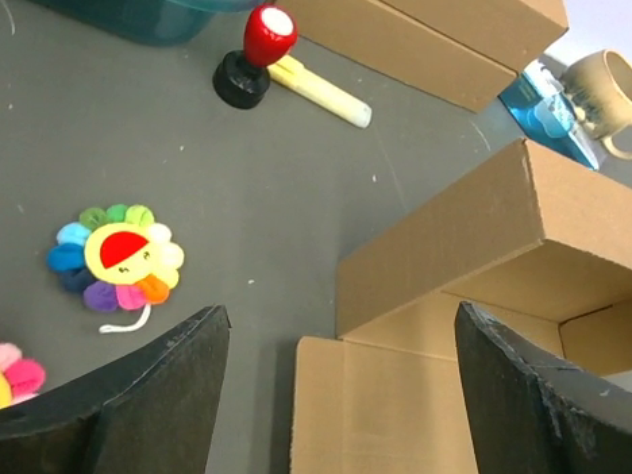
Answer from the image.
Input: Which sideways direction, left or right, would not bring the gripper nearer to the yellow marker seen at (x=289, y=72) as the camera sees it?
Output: right
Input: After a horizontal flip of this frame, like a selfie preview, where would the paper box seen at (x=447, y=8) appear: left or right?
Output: left
